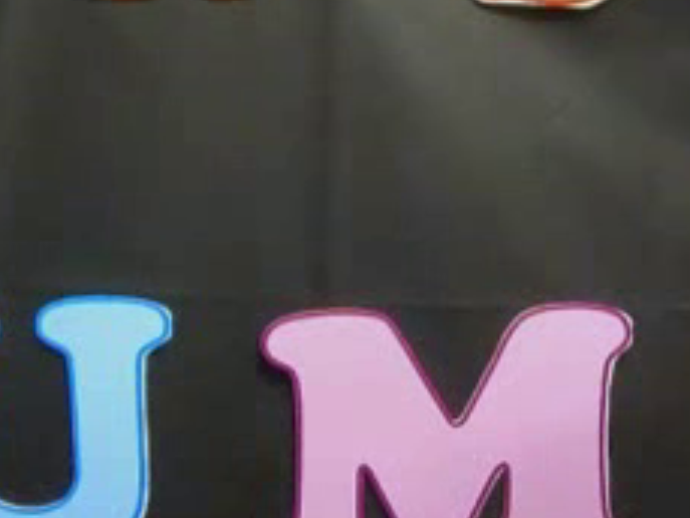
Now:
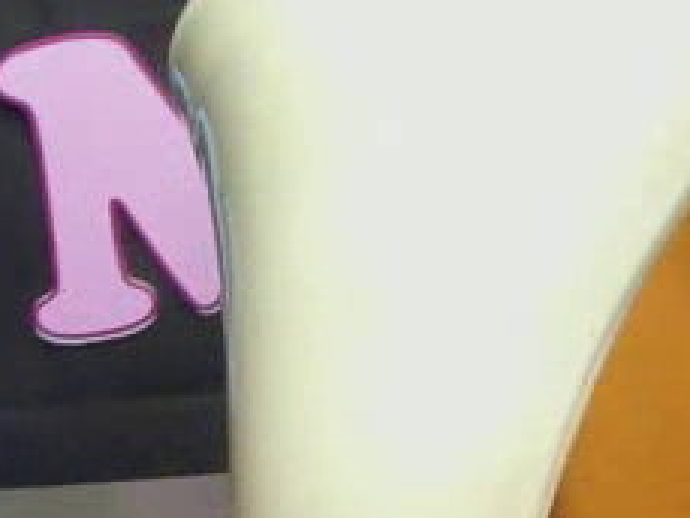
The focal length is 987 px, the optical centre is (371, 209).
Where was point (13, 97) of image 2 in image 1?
[280, 362]
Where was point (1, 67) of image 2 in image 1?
[271, 333]
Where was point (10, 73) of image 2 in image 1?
[279, 339]
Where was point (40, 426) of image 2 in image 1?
out of view
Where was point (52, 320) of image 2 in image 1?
out of view
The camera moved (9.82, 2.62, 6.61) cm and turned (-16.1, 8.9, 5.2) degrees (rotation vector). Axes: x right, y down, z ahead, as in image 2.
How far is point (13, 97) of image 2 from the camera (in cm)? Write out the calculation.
Match in image 1: (280, 362)
Lens distortion: too large to triangulate
Depth ≈ 84.7 cm
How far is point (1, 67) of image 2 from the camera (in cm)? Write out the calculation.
Match in image 1: (271, 333)
Lens distortion: too large to triangulate
Depth ≈ 84.0 cm
